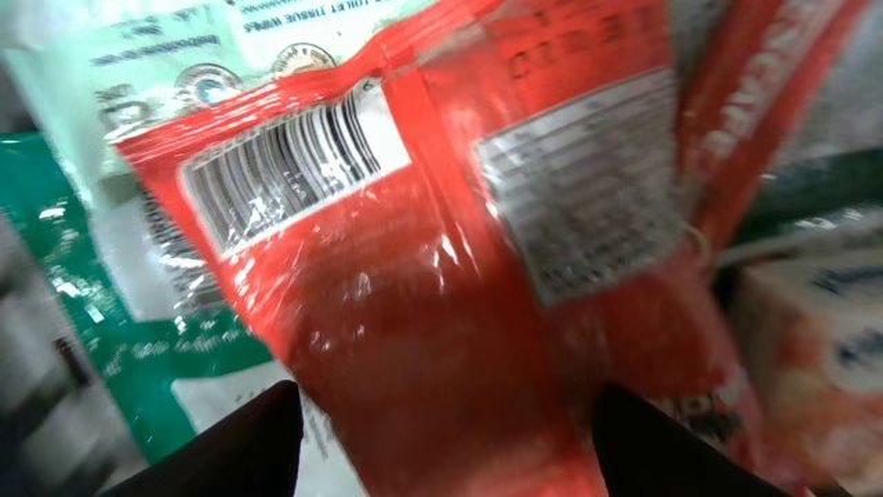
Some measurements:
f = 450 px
The alignment correction needed for the red snack packet at [421, 205] in the gripper frame is 0.4 cm left and 4.3 cm up.
For the fingertips to be even with the red snack packet at [421, 205], the arm must advance 0.8 cm.
